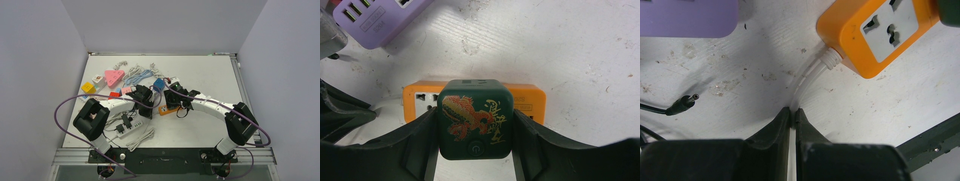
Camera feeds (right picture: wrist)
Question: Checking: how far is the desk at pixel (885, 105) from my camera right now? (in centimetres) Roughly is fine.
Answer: Around 19 cm

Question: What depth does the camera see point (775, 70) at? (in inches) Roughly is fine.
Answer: Around 5 in

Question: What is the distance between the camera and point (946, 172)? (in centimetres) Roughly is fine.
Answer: Around 37 cm

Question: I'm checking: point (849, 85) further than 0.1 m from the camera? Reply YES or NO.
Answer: YES

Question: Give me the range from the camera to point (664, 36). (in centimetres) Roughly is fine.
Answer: Around 6 cm

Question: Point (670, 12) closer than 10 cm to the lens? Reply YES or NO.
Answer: YES

